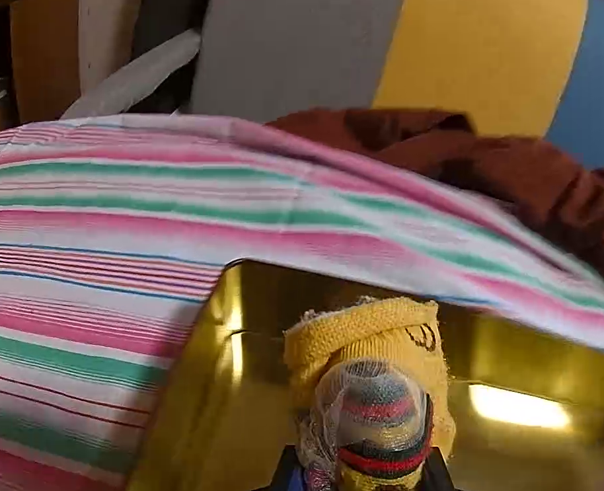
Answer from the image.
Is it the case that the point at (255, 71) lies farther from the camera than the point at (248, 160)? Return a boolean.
True
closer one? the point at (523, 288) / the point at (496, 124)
The point at (523, 288) is closer to the camera.
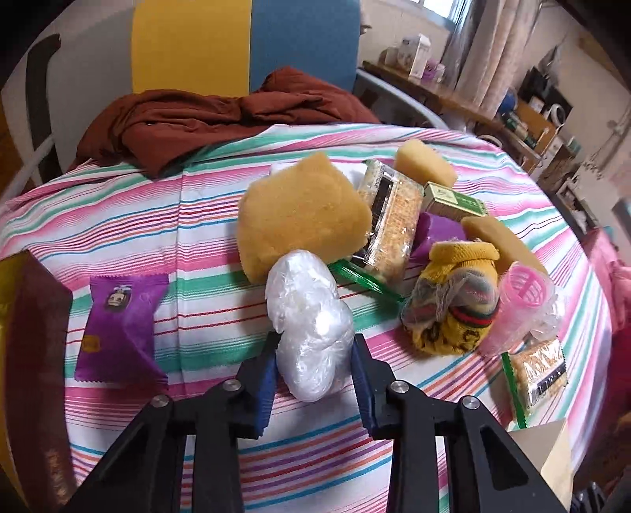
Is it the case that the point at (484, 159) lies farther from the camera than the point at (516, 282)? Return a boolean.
True
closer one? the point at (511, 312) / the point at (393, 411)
The point at (393, 411) is closer to the camera.
